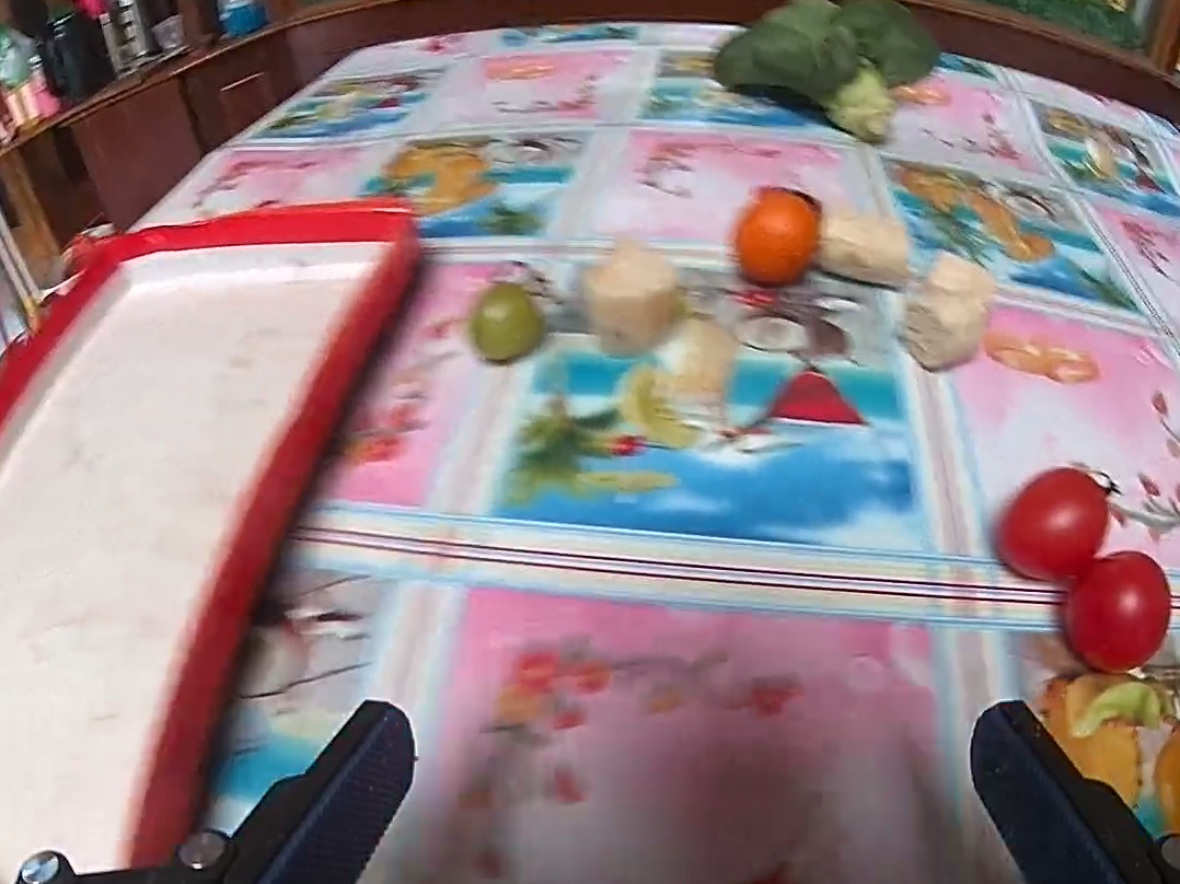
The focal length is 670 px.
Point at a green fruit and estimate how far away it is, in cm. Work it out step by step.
Position in the image: (508, 323)
Opposite edges: (471, 338), (538, 305)
Apparent size = sqrt((538 - 471)**2 + (338 - 305)**2) = 75 px
Actual size ~ 2.4 cm
Distance from the camera = focal length * actual size / apparent size = 670 * 2.4 / 75 = 21.4 cm
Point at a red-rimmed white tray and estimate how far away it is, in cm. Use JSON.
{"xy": [173, 446], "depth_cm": 18.9}
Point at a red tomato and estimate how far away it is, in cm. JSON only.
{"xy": [1122, 605], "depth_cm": 14.2}
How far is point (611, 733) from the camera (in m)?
0.15
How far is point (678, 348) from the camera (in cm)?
22.4
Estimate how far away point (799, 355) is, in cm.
22.4
